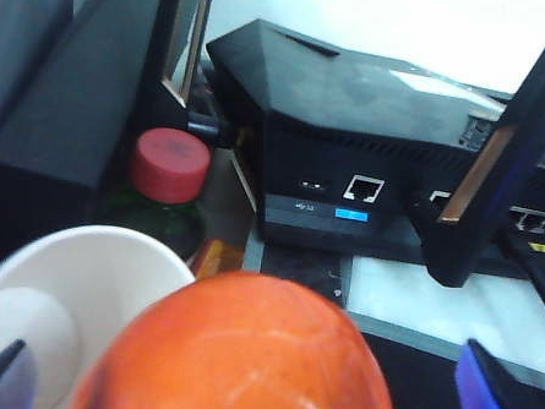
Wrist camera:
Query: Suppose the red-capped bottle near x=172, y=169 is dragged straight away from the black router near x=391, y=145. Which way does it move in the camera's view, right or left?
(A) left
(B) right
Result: (A)
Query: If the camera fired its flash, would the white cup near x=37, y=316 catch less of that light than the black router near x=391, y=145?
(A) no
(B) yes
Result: (A)
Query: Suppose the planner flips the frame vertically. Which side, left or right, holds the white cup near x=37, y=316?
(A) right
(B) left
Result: (B)
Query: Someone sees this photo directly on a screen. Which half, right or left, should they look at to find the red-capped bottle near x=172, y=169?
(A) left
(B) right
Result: (A)
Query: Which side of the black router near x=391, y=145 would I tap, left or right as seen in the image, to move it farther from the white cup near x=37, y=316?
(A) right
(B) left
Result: (B)
